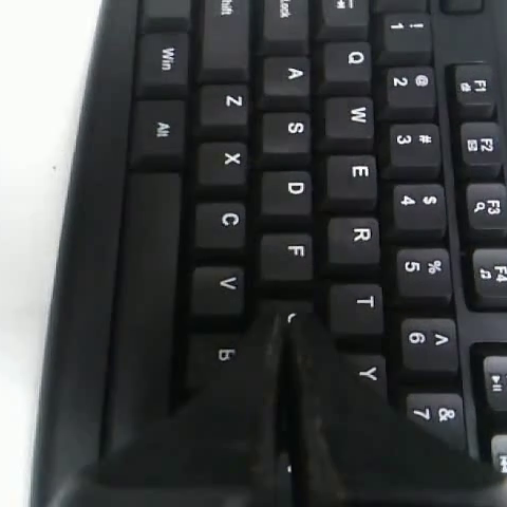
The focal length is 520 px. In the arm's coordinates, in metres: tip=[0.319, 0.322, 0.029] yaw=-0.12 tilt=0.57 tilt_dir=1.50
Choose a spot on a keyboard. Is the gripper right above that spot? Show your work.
Keyboard: pixel (330, 158)
Going straight down, the gripper lands at: (285, 373)
Gap right in the image ≈ 0.013 m
Gap up in the image ≈ 0.061 m
Image right, in the arm's axes = (cos(yaw), sin(yaw)) = (cos(-0.12), sin(-0.12)) = (0.993, -0.120)
Image up, in the arm's axes = (-sin(yaw), cos(yaw)) = (0.120, 0.993)
Move = gap right × image right + gap up × image up = 0.013 × (0.993, -0.120) + 0.061 × (0.120, 0.993) = (0.020, 0.059) m
Target = tip + move = (0.319, 0.322) + (0.020, 0.059) = (0.339, 0.381) m
Length of the move = √(0.020² + 0.059²) = 0.062 m
Lined up (within 0.02 m)? 0.062 ≥ 0.02, so no
